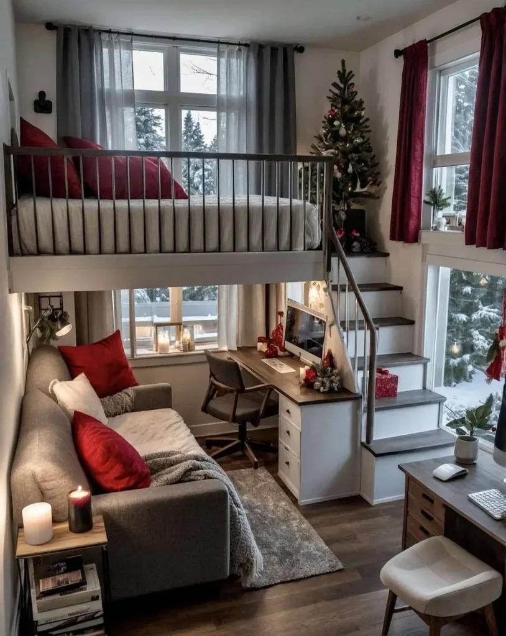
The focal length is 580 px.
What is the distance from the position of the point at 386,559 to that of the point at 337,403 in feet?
3.15

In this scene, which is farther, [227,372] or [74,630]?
[227,372]

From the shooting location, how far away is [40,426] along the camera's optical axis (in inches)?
105

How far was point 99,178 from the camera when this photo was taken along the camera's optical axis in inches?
134

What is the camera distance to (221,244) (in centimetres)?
327

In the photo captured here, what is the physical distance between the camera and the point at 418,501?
2830mm

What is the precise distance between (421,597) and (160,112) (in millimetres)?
3866

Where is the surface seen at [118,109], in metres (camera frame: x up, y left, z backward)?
(1.56, 1.01, -4.34)

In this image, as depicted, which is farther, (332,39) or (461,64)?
(332,39)

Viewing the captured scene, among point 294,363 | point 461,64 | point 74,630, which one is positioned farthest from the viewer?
point 294,363

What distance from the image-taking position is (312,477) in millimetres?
3695

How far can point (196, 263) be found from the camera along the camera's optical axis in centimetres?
321

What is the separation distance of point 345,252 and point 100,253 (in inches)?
84.6

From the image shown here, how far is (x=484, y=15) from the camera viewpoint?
3.31 m

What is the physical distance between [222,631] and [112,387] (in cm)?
193

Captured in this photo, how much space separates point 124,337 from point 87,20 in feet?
7.70

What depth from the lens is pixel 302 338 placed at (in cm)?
445

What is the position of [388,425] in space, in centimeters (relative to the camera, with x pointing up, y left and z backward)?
(-71, -89, -382)

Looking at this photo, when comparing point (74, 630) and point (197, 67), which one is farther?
point (197, 67)

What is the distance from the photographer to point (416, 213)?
13.5 ft

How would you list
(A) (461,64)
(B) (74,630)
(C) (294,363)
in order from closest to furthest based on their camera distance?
(B) (74,630) < (A) (461,64) < (C) (294,363)

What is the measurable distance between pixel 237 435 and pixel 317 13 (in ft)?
10.6

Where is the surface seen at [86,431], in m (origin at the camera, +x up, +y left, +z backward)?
(-0.54, 0.80, -2.77)
